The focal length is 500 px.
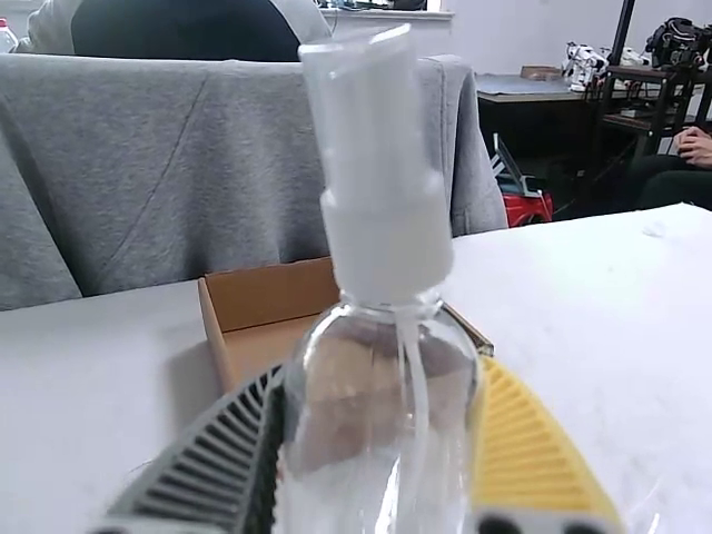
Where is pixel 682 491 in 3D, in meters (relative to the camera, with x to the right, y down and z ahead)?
(0.194, 0.134, 0.299)

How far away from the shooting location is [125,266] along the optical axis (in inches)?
19.89

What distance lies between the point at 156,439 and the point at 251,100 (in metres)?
0.309

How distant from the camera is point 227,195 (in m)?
0.503

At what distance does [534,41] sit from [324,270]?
2661mm

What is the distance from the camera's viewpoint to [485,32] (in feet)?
8.403

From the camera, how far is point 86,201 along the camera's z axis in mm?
470

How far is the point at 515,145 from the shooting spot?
2129mm

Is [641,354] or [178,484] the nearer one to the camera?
[178,484]

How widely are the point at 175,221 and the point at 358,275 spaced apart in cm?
43.9

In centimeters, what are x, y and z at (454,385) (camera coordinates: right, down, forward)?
(2.1, 2.5, 10.9)

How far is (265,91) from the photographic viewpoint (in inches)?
18.87

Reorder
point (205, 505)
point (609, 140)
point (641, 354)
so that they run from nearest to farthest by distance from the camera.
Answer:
1. point (205, 505)
2. point (641, 354)
3. point (609, 140)

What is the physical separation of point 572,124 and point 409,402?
229.0cm

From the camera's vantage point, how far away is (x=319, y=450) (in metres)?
0.111

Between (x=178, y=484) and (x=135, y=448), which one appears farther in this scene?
(x=135, y=448)

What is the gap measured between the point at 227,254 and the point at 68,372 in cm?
19.0

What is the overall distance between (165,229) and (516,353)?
0.353 meters

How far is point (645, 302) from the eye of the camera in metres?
0.486

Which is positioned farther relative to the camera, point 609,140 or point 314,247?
point 609,140

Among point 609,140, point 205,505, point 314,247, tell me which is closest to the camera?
point 205,505

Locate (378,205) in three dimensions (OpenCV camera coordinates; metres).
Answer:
(0.004, -0.012, 0.095)

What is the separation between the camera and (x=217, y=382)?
378 millimetres
